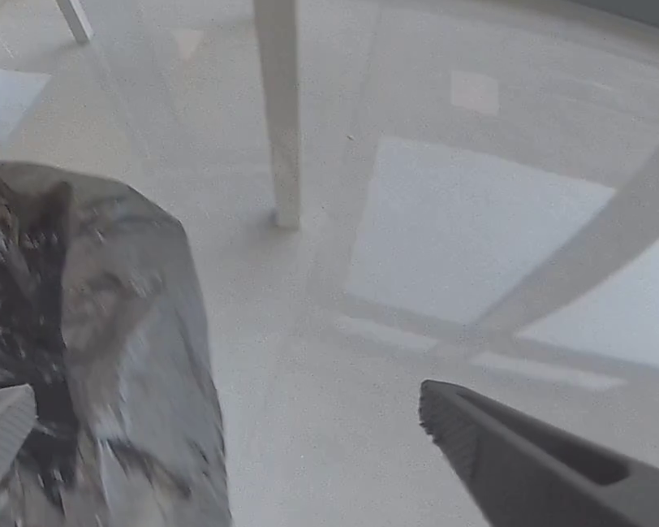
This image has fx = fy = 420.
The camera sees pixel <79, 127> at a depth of 47.4 centimeters.
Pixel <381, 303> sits 41.2 centimeters from the camera.
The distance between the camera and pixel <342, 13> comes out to 57.8 centimeters.
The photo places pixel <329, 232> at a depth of 43.7 centimeters.
